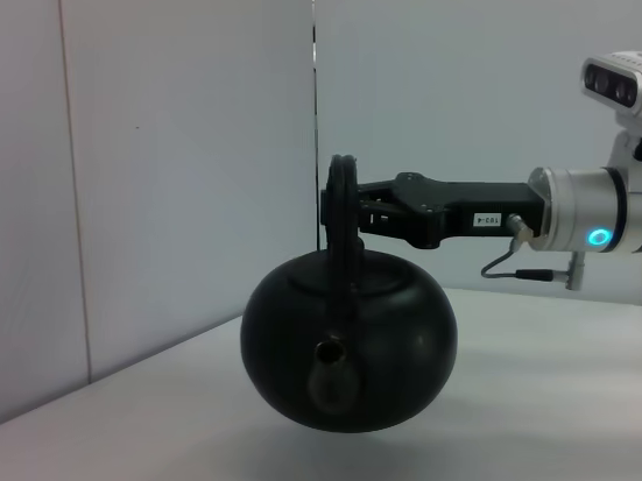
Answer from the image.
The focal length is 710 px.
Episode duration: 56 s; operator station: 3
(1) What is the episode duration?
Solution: 56 s
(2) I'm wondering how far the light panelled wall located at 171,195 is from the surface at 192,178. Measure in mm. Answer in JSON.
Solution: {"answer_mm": 36}
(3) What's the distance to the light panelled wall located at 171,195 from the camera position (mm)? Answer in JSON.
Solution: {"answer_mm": 703}
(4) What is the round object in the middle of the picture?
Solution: A black kettle
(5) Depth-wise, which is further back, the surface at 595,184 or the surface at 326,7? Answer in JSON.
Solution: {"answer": "surface at 326,7"}
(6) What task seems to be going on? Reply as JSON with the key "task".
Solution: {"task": "robot arm holding a kettle by its handle"}
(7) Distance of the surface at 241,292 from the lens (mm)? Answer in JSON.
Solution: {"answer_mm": 827}
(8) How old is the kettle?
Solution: Can't tell from the photo
